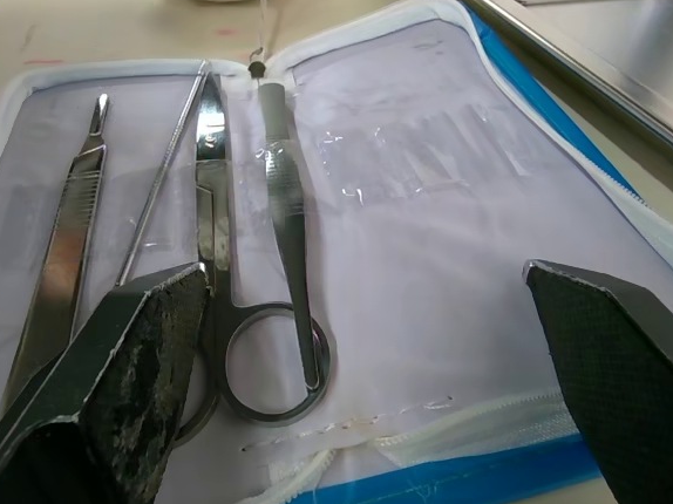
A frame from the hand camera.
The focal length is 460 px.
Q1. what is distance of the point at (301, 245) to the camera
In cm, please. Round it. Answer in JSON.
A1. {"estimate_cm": 11}

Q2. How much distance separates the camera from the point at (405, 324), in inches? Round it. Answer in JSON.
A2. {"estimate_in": 4}

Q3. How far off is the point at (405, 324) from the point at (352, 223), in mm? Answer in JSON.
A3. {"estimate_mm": 29}

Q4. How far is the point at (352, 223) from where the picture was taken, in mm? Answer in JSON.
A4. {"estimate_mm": 114}

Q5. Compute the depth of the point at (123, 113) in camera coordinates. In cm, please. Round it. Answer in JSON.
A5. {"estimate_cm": 15}

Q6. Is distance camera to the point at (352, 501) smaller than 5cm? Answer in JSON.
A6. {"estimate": false}

